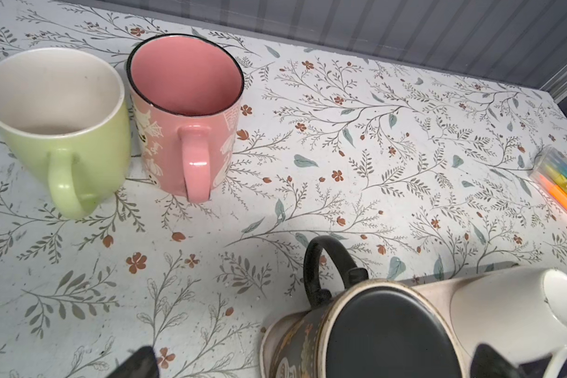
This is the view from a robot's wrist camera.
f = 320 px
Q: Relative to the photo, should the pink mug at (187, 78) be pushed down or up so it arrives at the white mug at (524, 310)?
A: down
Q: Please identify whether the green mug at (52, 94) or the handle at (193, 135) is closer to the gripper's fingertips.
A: the handle
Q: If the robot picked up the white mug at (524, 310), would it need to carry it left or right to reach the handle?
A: left
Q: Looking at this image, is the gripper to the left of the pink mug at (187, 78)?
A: no
